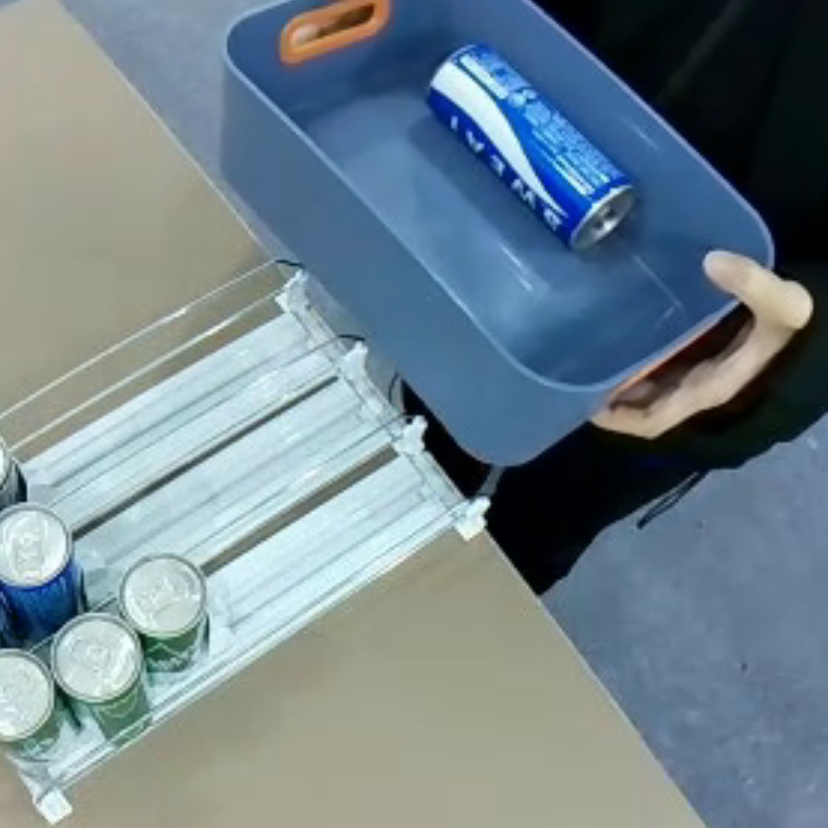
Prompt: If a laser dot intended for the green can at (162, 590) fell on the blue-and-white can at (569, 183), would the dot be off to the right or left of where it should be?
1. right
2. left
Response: 1.

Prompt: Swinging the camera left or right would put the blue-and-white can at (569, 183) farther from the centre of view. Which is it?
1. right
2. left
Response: 2.

